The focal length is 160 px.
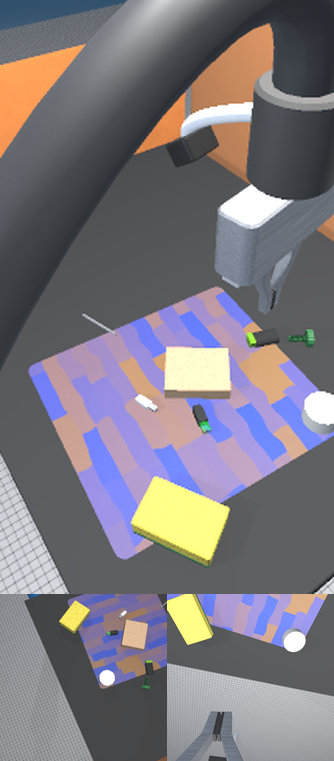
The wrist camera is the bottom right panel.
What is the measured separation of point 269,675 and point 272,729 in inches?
62.38

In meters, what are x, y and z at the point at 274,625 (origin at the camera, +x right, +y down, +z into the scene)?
(0.060, -0.130, 0.406)

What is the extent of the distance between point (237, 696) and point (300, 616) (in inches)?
52.09

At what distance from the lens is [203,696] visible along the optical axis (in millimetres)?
1656

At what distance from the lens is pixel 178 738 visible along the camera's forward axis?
2043 mm

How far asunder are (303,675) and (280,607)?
0.693 ft

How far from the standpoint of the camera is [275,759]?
2.301 meters

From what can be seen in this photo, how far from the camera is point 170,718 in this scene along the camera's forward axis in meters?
1.841

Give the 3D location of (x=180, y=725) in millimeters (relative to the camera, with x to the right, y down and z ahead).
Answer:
(-806, 560, 1909)

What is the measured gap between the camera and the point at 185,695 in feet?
5.407

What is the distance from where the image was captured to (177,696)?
166.0 centimetres

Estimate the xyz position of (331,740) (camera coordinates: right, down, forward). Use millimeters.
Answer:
(1024, 798, 2041)

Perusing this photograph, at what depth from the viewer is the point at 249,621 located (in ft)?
1.317

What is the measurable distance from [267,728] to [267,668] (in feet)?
5.180

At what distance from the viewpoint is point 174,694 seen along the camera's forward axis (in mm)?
1645

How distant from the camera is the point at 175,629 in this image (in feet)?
1.366
